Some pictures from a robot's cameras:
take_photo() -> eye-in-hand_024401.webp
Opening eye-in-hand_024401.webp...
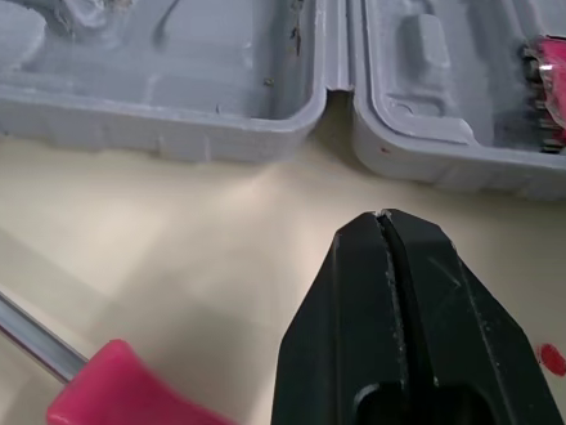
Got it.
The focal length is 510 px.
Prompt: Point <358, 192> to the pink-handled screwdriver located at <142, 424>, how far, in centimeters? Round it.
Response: 8 centimeters

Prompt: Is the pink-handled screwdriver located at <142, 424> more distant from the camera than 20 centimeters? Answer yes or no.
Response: no

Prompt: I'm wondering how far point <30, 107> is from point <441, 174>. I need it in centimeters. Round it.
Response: 11 centimeters

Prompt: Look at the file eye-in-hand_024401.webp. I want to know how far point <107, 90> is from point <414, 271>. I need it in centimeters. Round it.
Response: 11 centimeters

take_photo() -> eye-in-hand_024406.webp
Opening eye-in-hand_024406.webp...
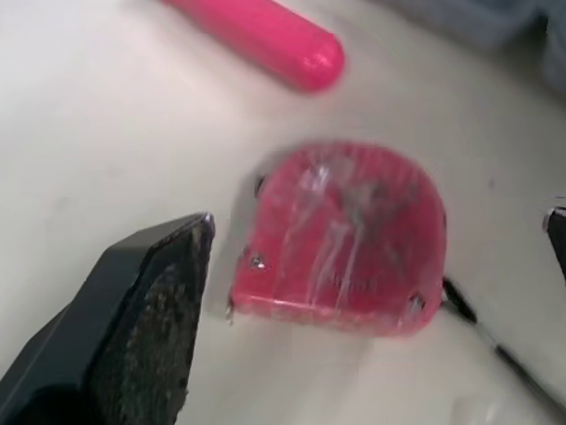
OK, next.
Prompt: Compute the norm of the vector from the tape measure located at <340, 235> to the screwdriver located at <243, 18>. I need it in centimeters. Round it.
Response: 9 centimeters

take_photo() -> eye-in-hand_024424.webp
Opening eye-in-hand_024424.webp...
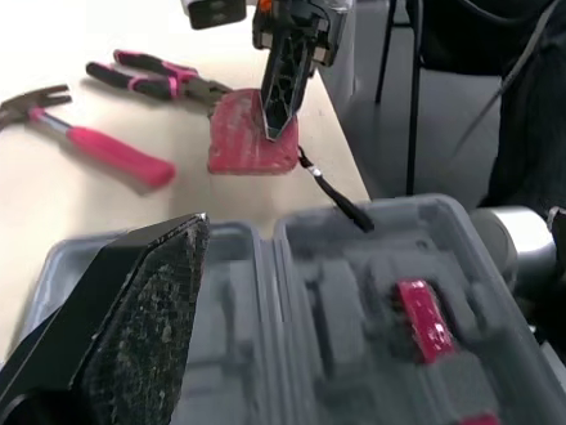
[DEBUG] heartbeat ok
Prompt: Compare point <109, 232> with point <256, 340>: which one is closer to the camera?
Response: point <256, 340>

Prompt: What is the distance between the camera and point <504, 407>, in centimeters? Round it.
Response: 22 centimeters

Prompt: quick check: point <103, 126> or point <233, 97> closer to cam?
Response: point <233, 97>

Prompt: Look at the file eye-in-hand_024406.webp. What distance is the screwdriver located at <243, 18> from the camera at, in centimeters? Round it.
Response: 18 centimeters

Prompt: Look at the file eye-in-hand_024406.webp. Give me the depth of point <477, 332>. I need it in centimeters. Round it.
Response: 14 centimeters

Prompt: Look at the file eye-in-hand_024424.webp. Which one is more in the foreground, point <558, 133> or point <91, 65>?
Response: point <91, 65>

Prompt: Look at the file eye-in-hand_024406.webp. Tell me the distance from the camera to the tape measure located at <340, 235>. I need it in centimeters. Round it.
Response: 14 centimeters

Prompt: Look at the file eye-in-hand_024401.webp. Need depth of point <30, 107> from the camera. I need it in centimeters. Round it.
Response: 13 centimeters

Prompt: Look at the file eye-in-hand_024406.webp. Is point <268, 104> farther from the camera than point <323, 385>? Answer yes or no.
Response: yes

